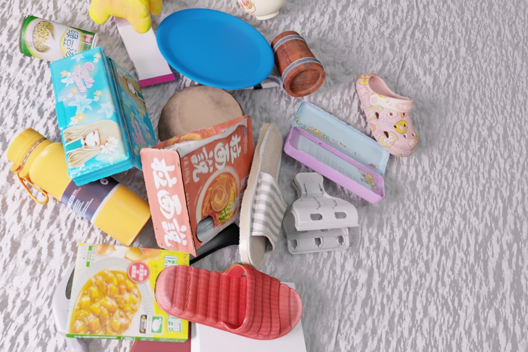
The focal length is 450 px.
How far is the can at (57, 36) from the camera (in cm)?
76.7
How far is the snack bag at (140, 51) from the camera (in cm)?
84.1
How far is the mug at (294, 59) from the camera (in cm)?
87.4
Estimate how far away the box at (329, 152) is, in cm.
86.8
